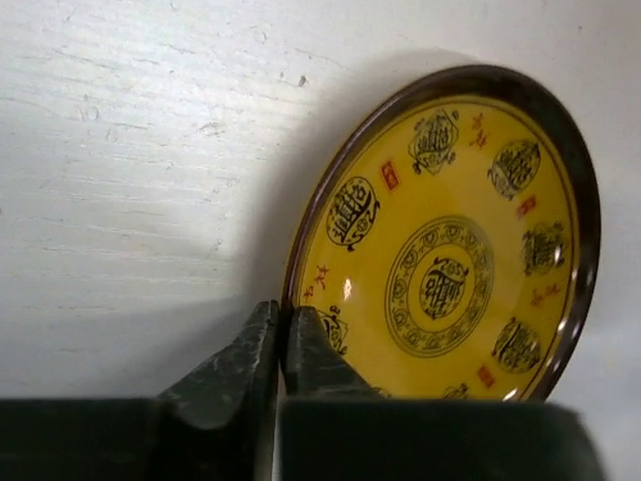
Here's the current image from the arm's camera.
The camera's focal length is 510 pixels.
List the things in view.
A patterned plate, a dark gripper, a white surface.
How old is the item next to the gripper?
The photo can't show its age.
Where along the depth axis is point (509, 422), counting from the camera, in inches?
1.3 inches.
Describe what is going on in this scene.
A dark gripper is at the edge of a yellow plate with a dark brown rim, which is tilted up over a white, scuffed surface. The plate is decorated with black Chinese-style characters and small red marks, with a ringed emblem in the middle.
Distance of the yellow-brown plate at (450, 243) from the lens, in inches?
7.3 inches.
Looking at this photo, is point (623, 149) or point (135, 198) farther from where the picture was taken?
Point (623, 149).
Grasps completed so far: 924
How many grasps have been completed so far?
924 grasps
